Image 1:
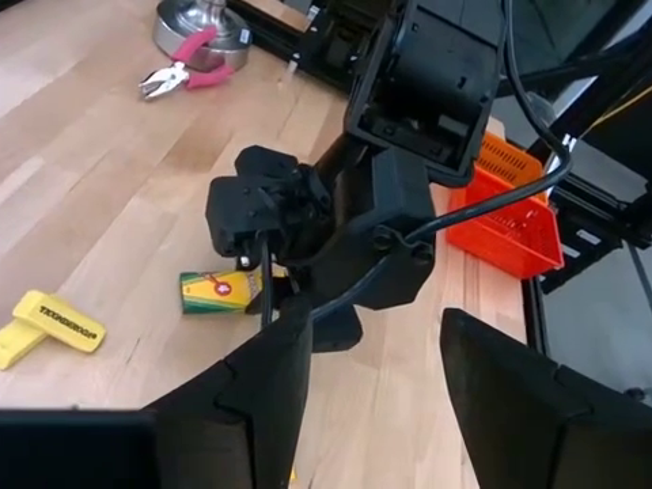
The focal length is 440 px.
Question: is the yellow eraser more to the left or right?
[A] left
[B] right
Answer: A

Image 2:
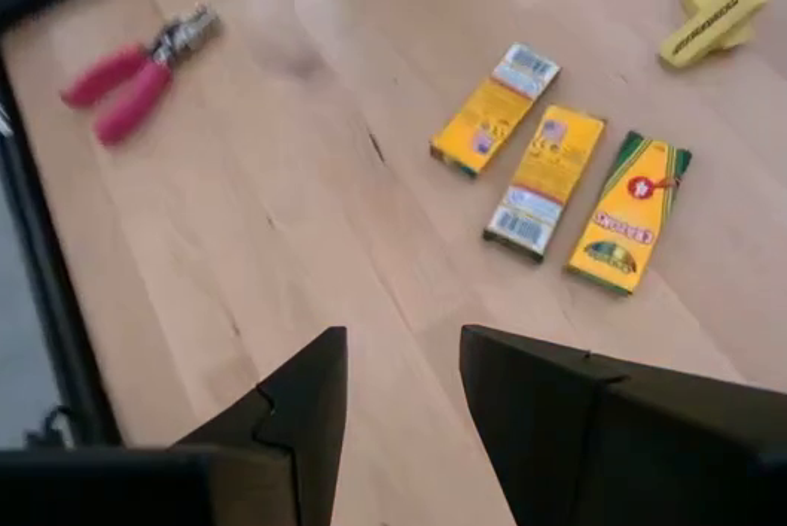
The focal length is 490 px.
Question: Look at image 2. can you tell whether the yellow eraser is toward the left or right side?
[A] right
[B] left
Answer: A

